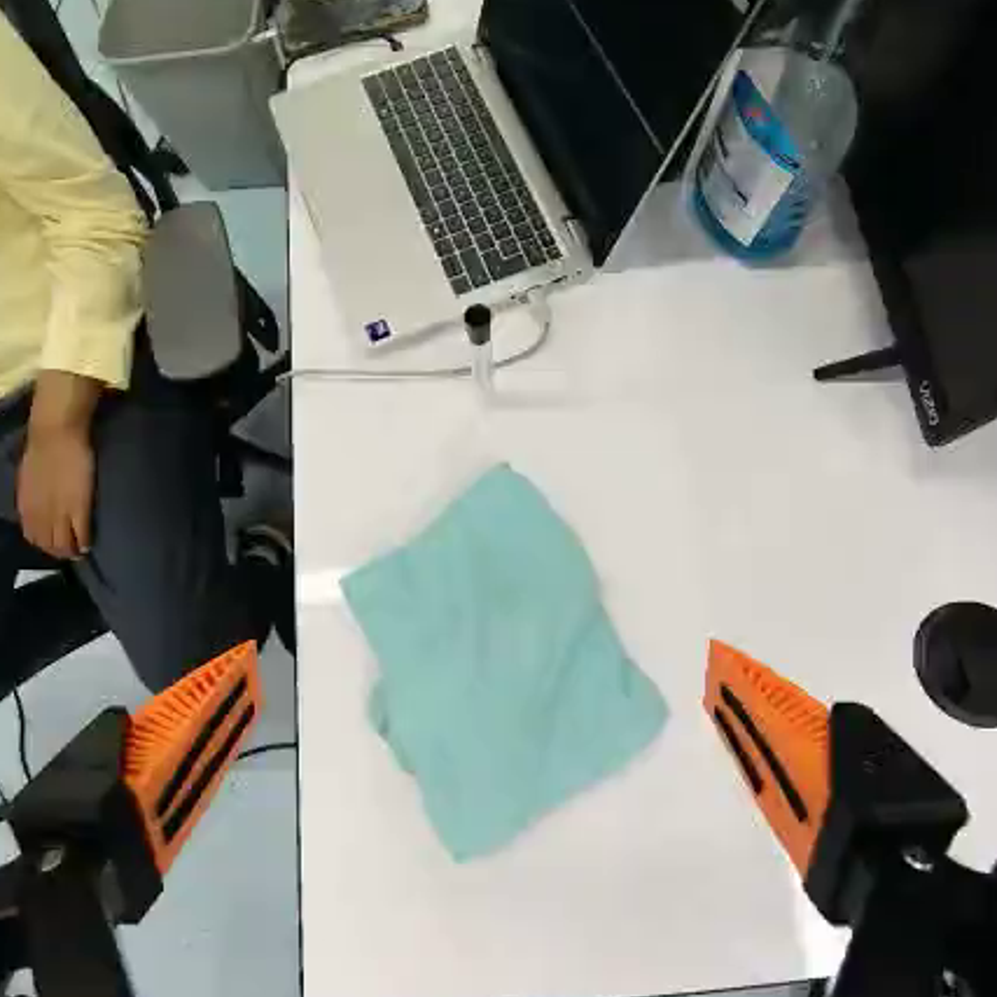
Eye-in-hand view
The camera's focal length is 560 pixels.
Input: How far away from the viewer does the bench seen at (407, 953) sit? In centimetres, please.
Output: ~38.1 centimetres
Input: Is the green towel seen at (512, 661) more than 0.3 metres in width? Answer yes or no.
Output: no
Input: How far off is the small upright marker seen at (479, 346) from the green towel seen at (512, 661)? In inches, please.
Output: ~8.9 inches
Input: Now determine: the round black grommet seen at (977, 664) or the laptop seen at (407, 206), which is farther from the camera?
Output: the laptop
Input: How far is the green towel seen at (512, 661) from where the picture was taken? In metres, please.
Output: ~0.410 metres
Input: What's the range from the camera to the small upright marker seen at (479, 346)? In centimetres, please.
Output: ~39.2 centimetres
